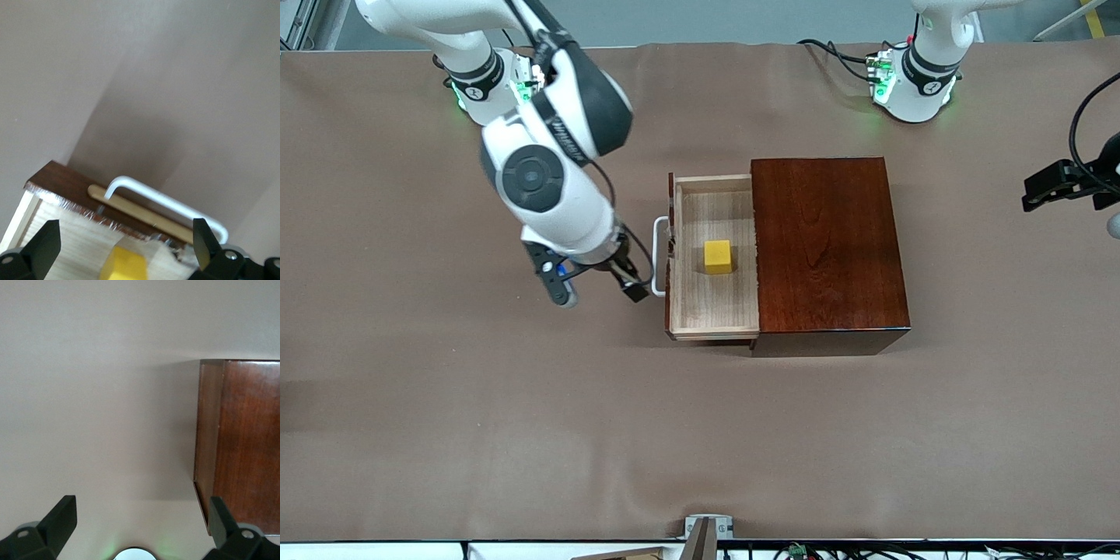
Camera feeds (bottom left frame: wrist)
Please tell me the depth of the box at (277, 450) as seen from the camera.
386 mm
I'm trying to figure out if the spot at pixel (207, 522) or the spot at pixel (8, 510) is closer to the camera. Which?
the spot at pixel (207, 522)
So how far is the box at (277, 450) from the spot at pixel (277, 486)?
75 mm
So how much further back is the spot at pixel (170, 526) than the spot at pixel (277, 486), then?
285 mm
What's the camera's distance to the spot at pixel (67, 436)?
638 mm
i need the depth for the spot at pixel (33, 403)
622 mm
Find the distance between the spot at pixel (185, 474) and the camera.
642 mm
